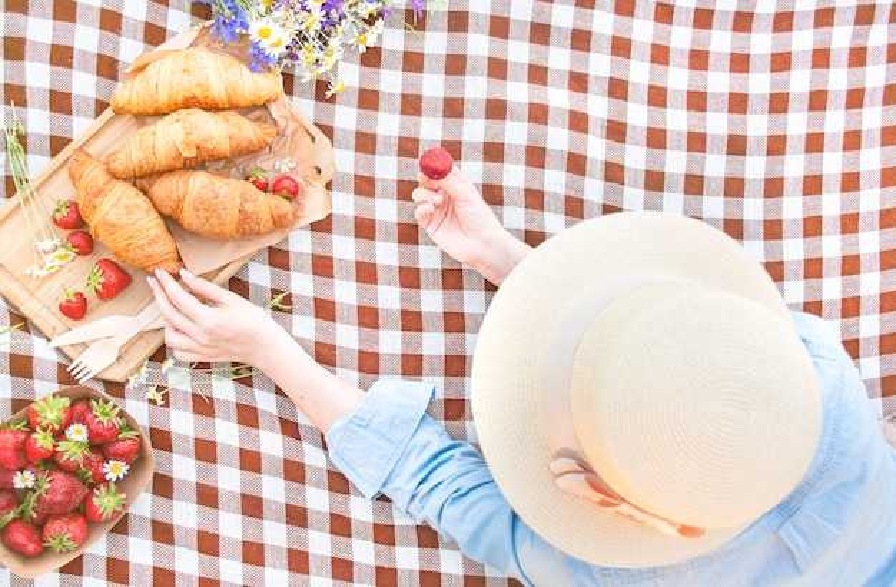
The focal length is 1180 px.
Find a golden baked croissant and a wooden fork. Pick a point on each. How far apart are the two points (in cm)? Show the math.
Golden baked croissant: pixel (188, 142), depth ≈ 113.6 cm
Wooden fork: pixel (110, 345), depth ≈ 118.8 cm
Difference across the image ≈ 21.7 cm
Depth difference = 118.8 - 113.6 = 5.2 cm
Total distance = √(difference across the image² + depth difference²) = √(21.7² + 5.2²) = 22.3 cm
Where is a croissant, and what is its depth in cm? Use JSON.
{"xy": [195, 85], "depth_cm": 114.3}
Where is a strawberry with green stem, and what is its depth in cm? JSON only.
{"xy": [59, 491], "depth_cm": 114.0}
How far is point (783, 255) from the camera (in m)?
1.279
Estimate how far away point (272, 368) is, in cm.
120.5
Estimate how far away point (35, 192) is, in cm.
117.7
